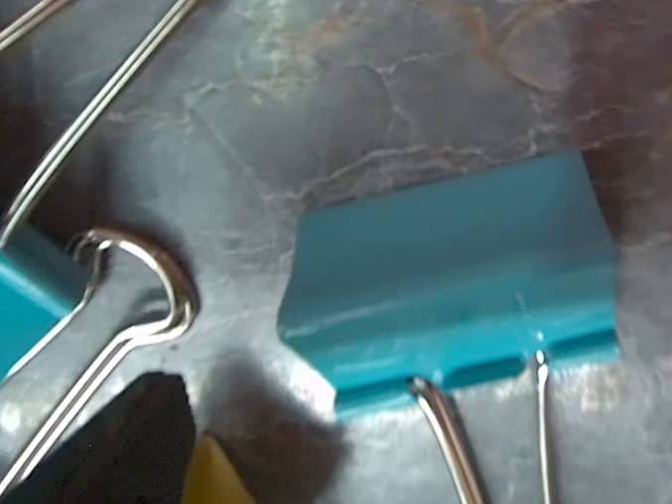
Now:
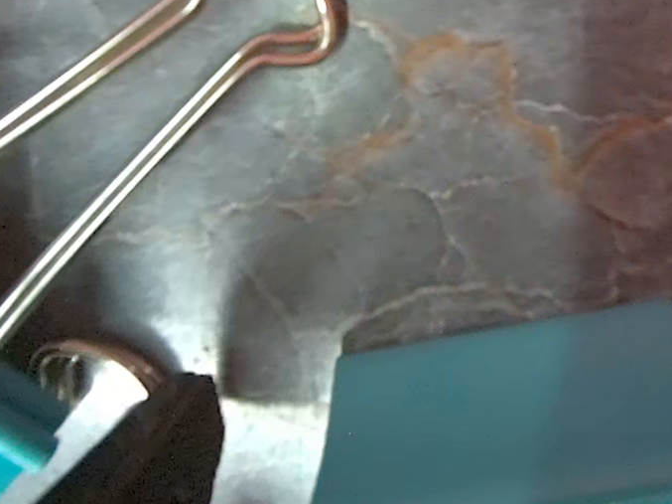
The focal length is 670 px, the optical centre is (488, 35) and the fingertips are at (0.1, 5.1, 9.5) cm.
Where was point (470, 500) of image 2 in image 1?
[416, 325]
